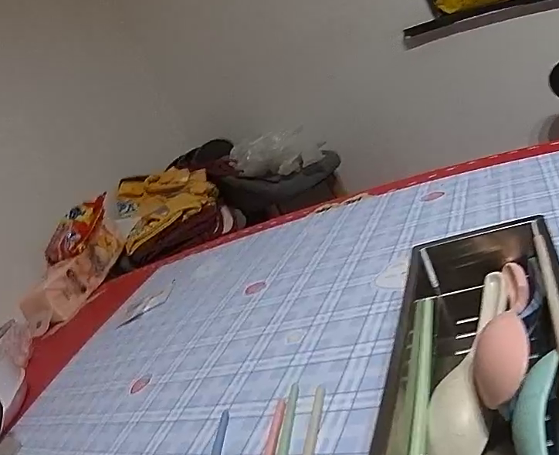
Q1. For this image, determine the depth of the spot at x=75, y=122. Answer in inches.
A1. 46 inches

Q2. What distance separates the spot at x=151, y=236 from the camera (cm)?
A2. 100 centimetres

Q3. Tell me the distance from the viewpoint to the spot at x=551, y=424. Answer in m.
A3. 0.16 metres

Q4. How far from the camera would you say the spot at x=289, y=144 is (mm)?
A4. 1202 millimetres

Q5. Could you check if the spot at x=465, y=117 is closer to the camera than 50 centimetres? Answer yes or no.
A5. no

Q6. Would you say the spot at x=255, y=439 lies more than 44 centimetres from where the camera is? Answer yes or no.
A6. no

